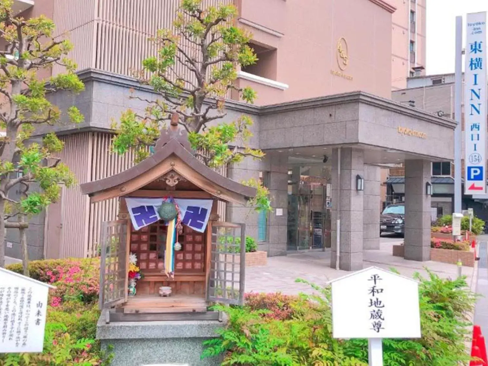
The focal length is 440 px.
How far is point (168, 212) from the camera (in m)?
5.75
